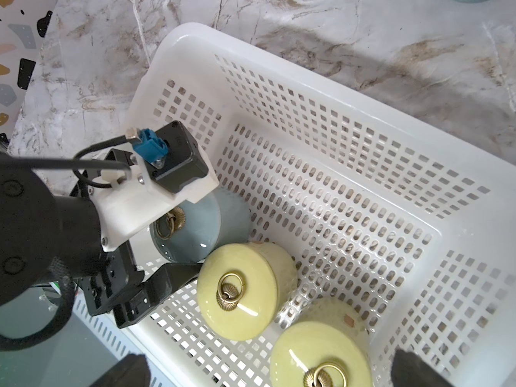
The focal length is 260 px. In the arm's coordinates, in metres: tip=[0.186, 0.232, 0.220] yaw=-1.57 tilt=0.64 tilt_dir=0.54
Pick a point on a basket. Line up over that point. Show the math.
Basket: at (420, 231)
Where the gripper would land: (339, 281)
Error right in the image ≈ 0.079 m
Error up in the image ≈ 0.051 m
Image right, in the arm's axes = (cos(yaw), sin(yaw)) = (cos(-1.57), sin(-1.57)) = (0.001, -1.000)
Image up, in the arm's axes = (-sin(yaw), cos(yaw)) = (1.000, 0.001)
Move = error right * image right + error up * image up = 0.079 * (0.001, -1.000) + 0.051 * (1.000, 0.001) = (0.051, -0.079) m
Target = tip + move = (0.186, 0.232) + (0.051, -0.079) = (0.237, 0.153) m
Length of the move = sqrt(0.051^2 + (-0.079)^2) = 0.094 m
Lined up already (within 0.02 m)? 0.094 >= 0.02, so no
